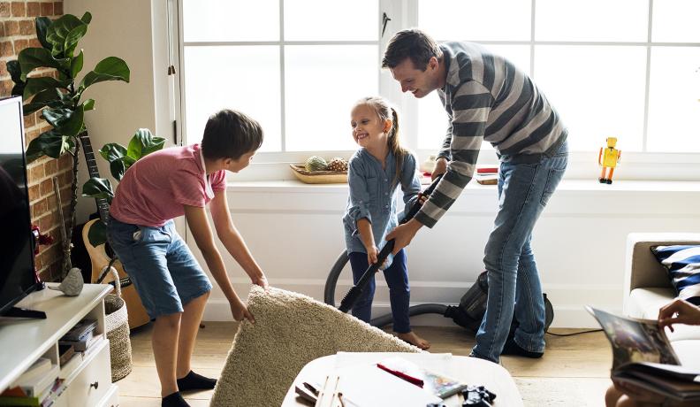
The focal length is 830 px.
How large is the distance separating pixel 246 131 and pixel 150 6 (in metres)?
1.27

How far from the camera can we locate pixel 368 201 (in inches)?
124

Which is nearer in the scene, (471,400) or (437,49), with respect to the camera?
(471,400)

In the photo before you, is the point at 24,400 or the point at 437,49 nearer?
the point at 24,400

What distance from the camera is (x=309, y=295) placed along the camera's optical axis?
148 inches

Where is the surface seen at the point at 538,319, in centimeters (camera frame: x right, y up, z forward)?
(76, -47, 334)

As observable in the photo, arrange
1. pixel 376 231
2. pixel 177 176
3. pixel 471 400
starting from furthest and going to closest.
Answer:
1. pixel 376 231
2. pixel 177 176
3. pixel 471 400

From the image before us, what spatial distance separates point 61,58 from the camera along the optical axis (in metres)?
3.08

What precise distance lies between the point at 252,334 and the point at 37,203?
115 cm

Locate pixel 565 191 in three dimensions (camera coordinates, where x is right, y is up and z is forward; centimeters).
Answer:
(93, 5, 360)

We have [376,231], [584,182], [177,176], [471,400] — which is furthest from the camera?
[584,182]

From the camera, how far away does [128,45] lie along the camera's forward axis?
3.62m

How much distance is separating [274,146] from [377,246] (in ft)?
3.04

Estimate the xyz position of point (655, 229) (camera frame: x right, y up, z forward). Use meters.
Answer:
(1.34, -0.11, 3.63)

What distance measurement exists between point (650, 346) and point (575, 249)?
1.68 metres

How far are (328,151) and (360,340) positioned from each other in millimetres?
1266

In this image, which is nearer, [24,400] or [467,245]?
[24,400]

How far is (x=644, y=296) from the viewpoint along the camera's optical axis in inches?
115

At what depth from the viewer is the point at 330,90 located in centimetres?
381

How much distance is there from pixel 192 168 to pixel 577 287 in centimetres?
190

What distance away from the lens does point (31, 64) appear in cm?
299

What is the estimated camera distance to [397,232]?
278cm

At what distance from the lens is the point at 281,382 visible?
2775mm
